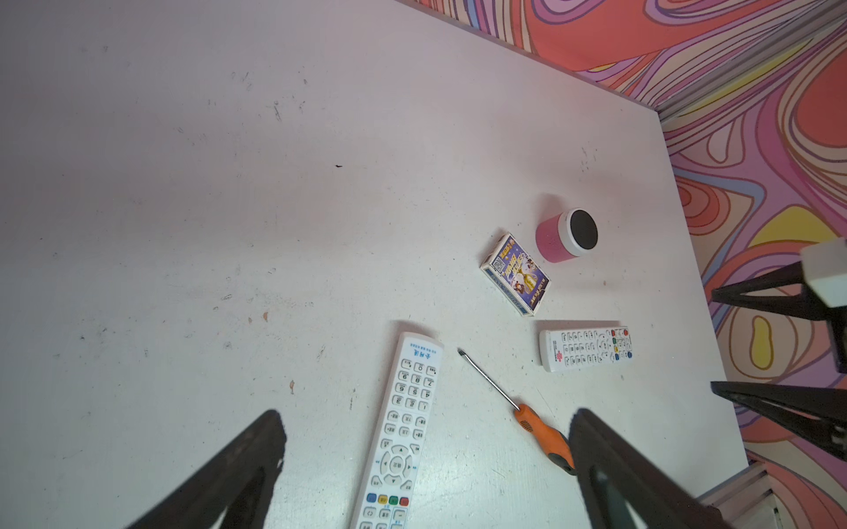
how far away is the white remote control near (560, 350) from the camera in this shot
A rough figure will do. The white remote control near (560, 350) sits about 38 cm away.
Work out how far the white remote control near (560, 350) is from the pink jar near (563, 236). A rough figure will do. approx 14 cm
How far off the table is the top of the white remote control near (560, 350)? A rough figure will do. Its top is 2 cm up.
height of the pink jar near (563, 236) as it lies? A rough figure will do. It's 6 cm tall.
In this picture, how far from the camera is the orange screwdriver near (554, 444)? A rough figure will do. The camera is 34 cm from the orange screwdriver near (554, 444).
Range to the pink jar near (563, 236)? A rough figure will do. It's 39 cm away.
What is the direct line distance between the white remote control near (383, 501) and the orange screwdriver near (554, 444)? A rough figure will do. Somewhere around 20 cm.
